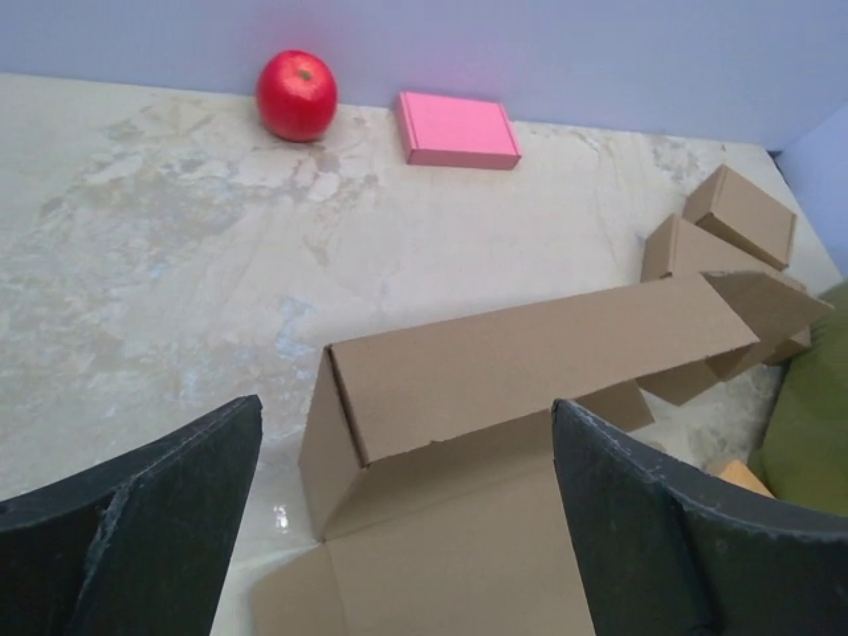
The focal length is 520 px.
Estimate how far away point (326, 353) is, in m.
0.239
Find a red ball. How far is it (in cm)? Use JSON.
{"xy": [296, 86], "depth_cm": 46.0}
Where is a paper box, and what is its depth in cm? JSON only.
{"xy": [729, 206], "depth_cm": 59.7}
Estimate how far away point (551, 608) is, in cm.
39.3
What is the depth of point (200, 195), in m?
0.455
